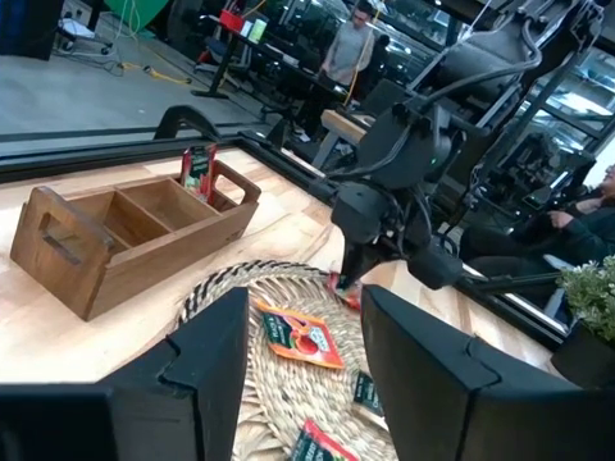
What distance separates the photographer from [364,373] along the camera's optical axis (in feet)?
1.22

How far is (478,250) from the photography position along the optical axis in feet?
7.76

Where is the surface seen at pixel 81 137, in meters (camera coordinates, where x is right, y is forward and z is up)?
(-1.393, 2.439, 0.574)

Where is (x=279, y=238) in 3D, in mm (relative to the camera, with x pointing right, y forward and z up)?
(-37, 544, -11)

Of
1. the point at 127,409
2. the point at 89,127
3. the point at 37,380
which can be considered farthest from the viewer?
the point at 89,127

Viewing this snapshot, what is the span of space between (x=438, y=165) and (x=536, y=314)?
0.54 m

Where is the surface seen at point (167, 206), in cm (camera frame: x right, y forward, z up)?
(-14.0, 40.4, 2.4)

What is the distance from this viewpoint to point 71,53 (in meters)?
3.56

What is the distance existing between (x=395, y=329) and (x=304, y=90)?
4.60 metres

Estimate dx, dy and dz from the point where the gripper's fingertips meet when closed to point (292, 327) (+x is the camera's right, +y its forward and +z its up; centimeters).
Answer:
(-1.4, 26.5, -6.7)

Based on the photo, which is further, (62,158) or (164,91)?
(164,91)

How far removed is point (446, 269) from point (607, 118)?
4643 mm

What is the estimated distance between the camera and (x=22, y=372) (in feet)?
0.71

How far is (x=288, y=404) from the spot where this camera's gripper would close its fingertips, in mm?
222

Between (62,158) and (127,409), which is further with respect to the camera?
(62,158)

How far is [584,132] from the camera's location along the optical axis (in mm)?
3977

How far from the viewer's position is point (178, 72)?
16.124 feet

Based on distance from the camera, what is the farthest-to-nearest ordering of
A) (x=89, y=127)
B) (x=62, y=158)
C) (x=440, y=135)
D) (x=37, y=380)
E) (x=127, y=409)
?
(x=89, y=127) > (x=62, y=158) > (x=440, y=135) > (x=37, y=380) > (x=127, y=409)

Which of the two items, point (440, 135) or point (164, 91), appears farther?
point (164, 91)

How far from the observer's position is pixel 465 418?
62 mm

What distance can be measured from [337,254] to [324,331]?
0.22 m

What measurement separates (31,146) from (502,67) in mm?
2351

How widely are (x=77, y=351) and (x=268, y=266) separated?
229 mm

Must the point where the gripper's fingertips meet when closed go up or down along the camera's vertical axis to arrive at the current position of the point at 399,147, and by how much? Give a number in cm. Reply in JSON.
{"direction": "up", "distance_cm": 9.0}

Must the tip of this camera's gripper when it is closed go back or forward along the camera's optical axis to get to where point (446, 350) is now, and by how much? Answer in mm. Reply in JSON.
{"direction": "back", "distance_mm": 38}

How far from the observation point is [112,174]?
451mm

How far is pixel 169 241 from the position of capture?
1.059 ft
